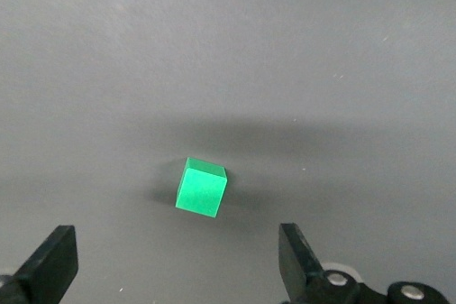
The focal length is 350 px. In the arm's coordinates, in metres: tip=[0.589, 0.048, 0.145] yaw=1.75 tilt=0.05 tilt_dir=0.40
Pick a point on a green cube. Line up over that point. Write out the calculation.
Green cube: pixel (201, 187)
Going straight down, the gripper lands at: (186, 173)
Error right in the picture ≈ 0.011 m
Error up in the picture ≈ -0.011 m
Picture right, in the arm's axes = (cos(yaw), sin(yaw)) = (cos(1.75), sin(1.75)) = (-0.178, 0.984)
Picture up, in the arm's axes = (-sin(yaw), cos(yaw)) = (-0.984, -0.178)
Move = error right × picture right + error up × picture up = 0.011 × (-0.178, 0.984) + (-0.011) × (-0.984, -0.178) = (0.009, 0.013) m
Target = tip + move = (0.589, 0.048) + (0.009, 0.013) = (0.598, 0.061) m
Distance to move = √(0.009² + 0.013²) = 0.016 m
Lined up before moving (within 0.02 m)? 0.016 < 0.02, so yes
